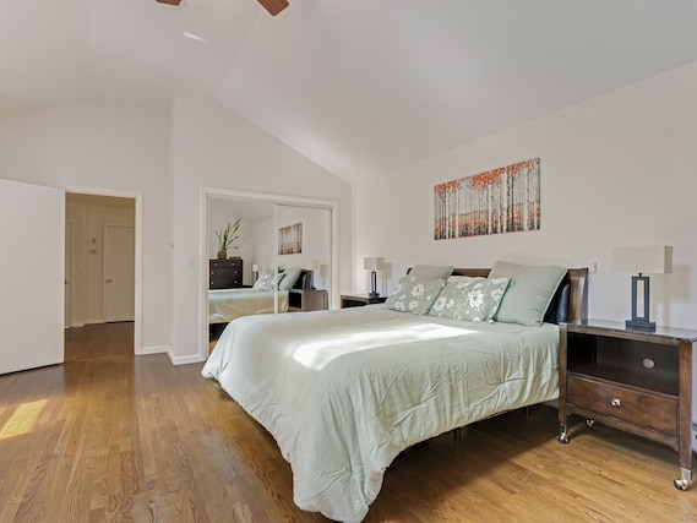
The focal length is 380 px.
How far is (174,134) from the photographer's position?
4314 mm

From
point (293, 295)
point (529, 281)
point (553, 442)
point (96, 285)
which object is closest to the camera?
point (553, 442)

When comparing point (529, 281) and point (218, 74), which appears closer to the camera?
point (529, 281)

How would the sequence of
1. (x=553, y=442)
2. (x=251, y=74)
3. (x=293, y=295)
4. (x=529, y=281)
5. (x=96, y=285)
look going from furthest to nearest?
(x=96, y=285), (x=293, y=295), (x=251, y=74), (x=529, y=281), (x=553, y=442)

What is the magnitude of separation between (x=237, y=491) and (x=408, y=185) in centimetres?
356

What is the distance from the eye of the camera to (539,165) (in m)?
3.10

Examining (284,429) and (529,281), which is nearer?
(284,429)

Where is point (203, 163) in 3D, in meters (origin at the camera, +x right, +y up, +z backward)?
(-1.68, 1.14, -4.41)

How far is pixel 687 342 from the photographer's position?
189 centimetres

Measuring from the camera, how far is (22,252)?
388 cm

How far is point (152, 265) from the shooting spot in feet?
15.6

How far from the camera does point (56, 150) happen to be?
14.2ft

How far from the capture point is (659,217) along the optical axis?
94.7 inches

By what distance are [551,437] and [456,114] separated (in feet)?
8.63

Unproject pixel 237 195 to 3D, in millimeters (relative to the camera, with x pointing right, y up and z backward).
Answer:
(-1343, 798, -4573)

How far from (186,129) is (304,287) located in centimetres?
234

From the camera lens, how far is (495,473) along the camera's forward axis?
6.55 ft

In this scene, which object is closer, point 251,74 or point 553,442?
point 553,442

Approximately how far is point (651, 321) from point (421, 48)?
2.42 metres

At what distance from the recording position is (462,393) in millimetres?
1961

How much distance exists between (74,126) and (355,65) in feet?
11.4

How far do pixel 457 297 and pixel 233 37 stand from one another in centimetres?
301

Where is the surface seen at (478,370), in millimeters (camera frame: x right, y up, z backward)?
(699, -587, -2036)
